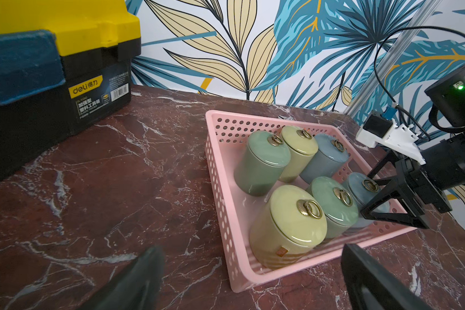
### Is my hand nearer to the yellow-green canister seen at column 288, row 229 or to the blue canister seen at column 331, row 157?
the yellow-green canister

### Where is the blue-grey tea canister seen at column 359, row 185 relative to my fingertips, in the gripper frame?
18.8 cm to the right, then 11.8 cm down, then 20.0 cm forward

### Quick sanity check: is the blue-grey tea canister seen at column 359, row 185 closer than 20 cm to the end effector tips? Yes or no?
no

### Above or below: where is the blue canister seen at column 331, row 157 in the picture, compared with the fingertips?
above

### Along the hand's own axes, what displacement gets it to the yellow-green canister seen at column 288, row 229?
4.3 cm to the right, then 9.2 cm down, then 9.2 cm forward

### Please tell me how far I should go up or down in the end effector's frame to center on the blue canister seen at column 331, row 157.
10.0 cm down

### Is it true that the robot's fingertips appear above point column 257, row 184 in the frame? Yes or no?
no

